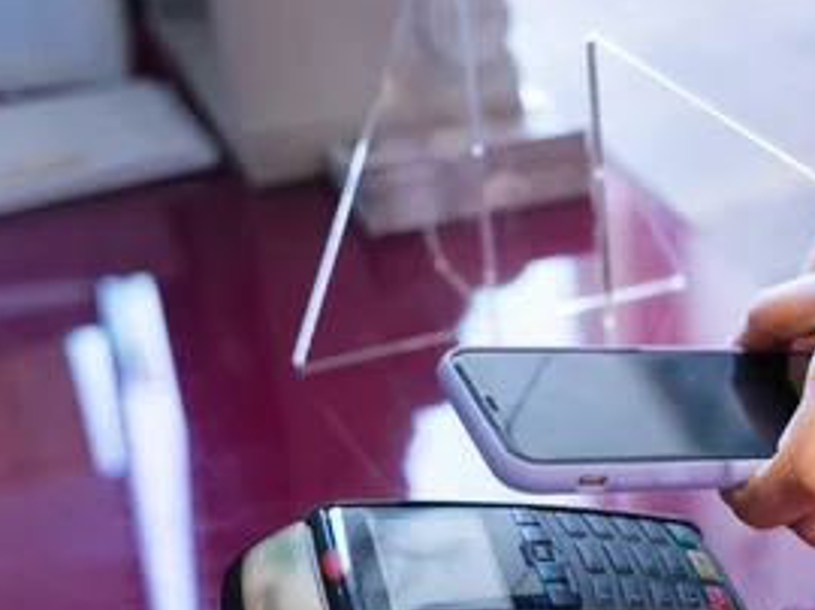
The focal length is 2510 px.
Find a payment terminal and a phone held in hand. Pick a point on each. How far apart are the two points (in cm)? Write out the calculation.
Payment terminal: at (484, 605), depth: about 80.9 cm
Phone held in hand: at (623, 415), depth: about 85.7 cm
Offset across the image: about 7.4 cm
Depth offset = 85.7 - 80.9 = 4.8 cm
Distance = sqrt(offset across the image^2 + depth offset^2) = sqrt(7.4^2 + 4.8^2) = 8.8 cm
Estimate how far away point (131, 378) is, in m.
1.070
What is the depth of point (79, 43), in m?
1.393
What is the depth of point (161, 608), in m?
0.911
